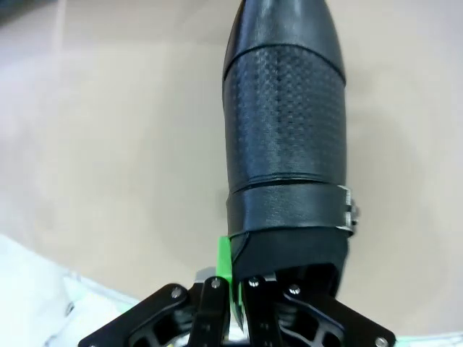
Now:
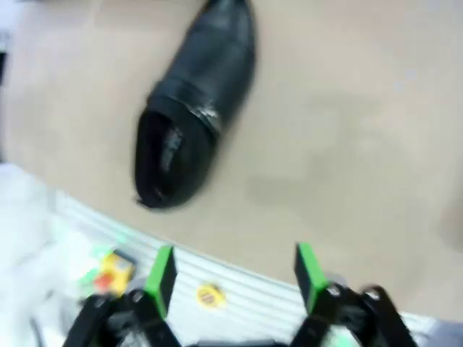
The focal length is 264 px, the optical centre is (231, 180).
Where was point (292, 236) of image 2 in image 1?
[380, 289]
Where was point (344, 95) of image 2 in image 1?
[439, 109]
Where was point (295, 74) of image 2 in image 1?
[379, 87]
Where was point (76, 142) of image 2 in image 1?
[72, 209]
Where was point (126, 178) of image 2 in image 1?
[152, 253]
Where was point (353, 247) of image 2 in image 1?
[442, 283]
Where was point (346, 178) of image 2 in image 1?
[441, 214]
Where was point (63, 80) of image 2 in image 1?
[37, 130]
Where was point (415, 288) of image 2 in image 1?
out of view
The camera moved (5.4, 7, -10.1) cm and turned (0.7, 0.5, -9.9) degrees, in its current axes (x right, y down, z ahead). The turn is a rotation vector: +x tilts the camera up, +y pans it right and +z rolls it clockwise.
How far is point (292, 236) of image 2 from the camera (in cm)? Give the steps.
In image 1: (380, 289)
Lens distortion: too large to triangulate
Depth: about 33.2 cm
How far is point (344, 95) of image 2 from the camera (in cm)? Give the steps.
In image 1: (439, 109)
Lens distortion: too large to triangulate
Depth: about 27.3 cm
